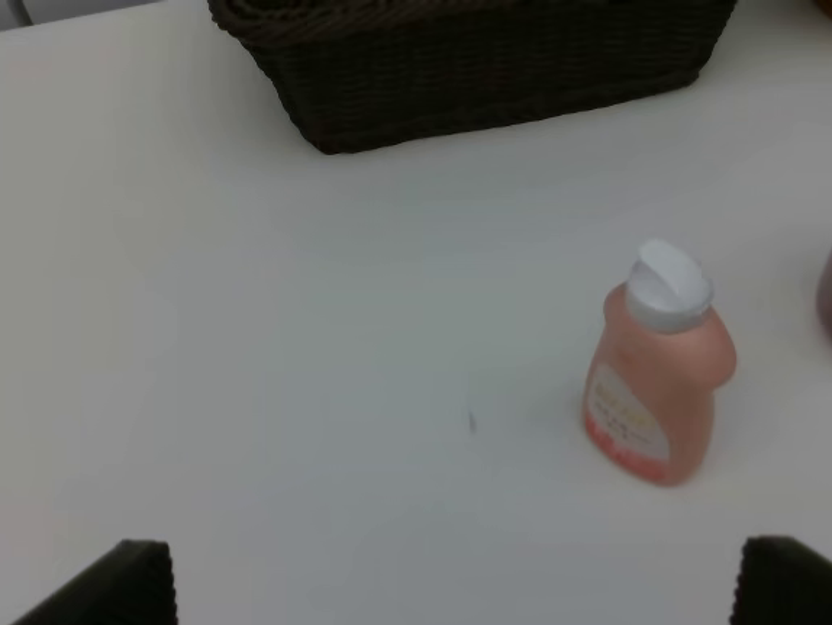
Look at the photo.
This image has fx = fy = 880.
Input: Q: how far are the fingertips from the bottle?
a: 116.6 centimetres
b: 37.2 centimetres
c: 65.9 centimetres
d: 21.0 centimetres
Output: d: 21.0 centimetres
